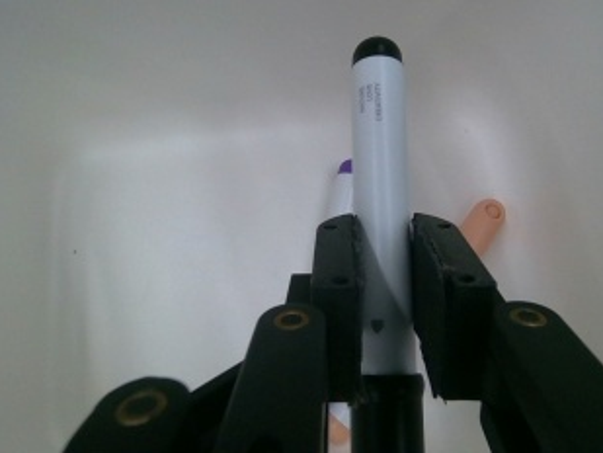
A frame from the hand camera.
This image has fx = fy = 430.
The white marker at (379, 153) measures 1.3cm across.
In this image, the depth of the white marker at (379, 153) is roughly 10.9cm.
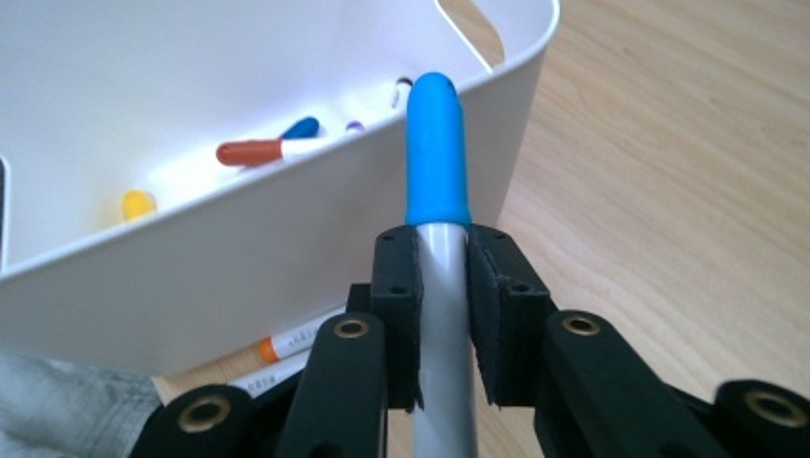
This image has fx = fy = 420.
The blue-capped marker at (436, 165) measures 1.4cm across.
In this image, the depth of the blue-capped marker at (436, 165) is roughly 9.8cm.
